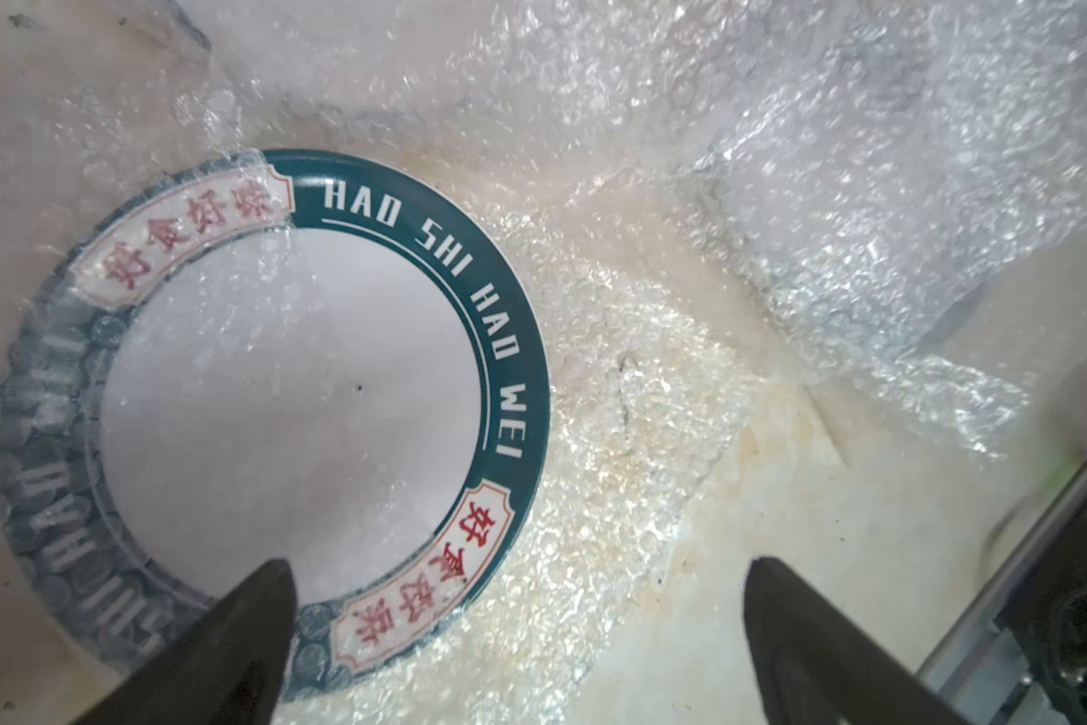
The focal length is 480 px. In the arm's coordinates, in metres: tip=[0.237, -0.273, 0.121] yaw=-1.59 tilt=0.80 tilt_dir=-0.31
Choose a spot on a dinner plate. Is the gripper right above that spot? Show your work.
Dinner plate: pixel (286, 396)
Where the gripper would land: (441, 526)
Gap right in the picture ≈ -0.064 m
Gap up in the picture ≈ 0.047 m
Picture right, in the arm's axes = (cos(yaw), sin(yaw)) = (cos(-1.59), sin(-1.59)) = (-0.019, -1.000)
Picture up, in the arm's axes = (-sin(yaw), cos(yaw)) = (1.000, -0.019)
Move = gap right × picture right + gap up × picture up = -0.064 × (-0.019, -1.000) + 0.047 × (1.000, -0.019) = (0.048, 0.063) m
New position = tip + move = (0.237, -0.273) + (0.048, 0.063) = (0.285, -0.210) m
Distance to move = √(0.048² + 0.063²) = 0.079 m
Lined up (within 0.02 m)? 0.079 ≥ 0.02, so no
